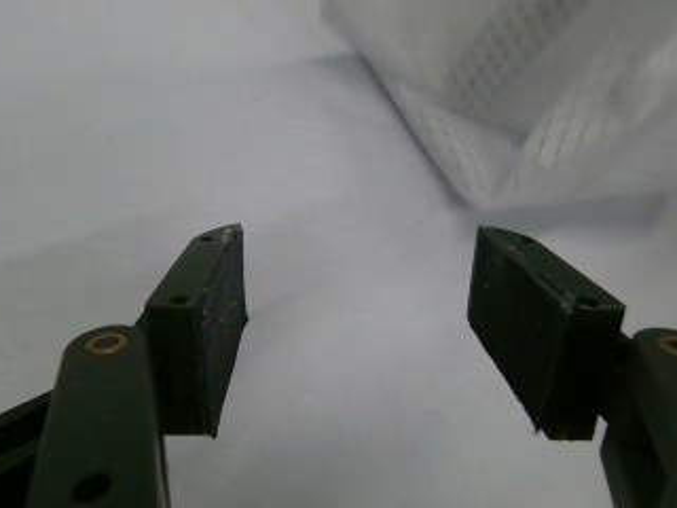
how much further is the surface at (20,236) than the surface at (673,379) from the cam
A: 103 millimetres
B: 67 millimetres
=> B: 67 millimetres
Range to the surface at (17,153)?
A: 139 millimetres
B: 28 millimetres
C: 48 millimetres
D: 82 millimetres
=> A: 139 millimetres
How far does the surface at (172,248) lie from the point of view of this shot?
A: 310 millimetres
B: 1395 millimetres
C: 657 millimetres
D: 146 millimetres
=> D: 146 millimetres
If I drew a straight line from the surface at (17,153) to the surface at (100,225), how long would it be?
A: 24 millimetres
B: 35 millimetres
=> B: 35 millimetres
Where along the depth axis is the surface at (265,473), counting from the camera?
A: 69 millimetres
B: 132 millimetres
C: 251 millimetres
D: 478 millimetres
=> B: 132 millimetres
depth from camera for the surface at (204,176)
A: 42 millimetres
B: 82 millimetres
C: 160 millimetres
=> C: 160 millimetres
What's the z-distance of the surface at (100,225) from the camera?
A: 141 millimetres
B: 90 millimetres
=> A: 141 millimetres
